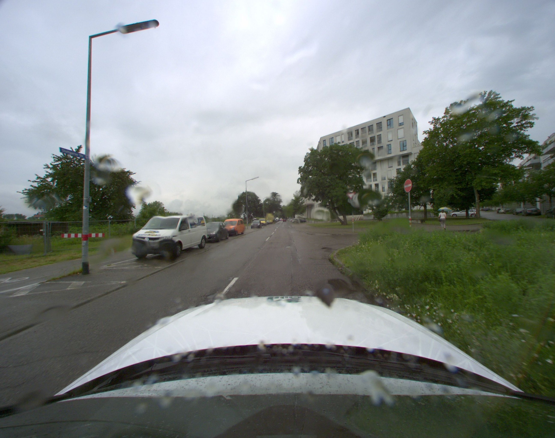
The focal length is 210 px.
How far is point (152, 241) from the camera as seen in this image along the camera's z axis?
8866mm

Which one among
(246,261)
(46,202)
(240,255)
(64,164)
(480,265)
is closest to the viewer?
(480,265)

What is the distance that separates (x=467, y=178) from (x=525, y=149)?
5.69 metres

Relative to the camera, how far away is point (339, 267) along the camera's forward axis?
6534mm

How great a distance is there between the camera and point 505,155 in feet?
80.1

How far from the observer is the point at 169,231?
935cm

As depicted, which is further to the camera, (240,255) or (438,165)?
(438,165)

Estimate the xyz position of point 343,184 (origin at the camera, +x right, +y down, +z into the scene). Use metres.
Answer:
(8.58, -4.48, 28.53)

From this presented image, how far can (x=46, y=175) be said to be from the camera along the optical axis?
2659 centimetres

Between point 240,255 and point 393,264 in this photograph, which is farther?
point 240,255

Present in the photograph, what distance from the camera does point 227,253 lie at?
10.2m

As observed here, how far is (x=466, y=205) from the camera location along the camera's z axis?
29.2 metres

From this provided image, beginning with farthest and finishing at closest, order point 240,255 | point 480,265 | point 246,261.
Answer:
point 240,255, point 246,261, point 480,265

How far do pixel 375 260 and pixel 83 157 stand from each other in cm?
931

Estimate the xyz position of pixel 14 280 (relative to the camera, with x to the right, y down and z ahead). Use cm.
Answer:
(-772, 180, 601)

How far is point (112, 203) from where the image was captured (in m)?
29.5

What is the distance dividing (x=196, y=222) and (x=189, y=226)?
97cm

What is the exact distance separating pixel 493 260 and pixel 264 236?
1725 cm

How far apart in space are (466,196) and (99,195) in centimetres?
5096

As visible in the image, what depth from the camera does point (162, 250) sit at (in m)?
8.99

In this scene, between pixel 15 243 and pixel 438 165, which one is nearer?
pixel 15 243

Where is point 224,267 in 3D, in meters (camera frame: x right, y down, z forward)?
(-1.90, 1.64, 6.96)

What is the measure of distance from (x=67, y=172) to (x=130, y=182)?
6706 mm
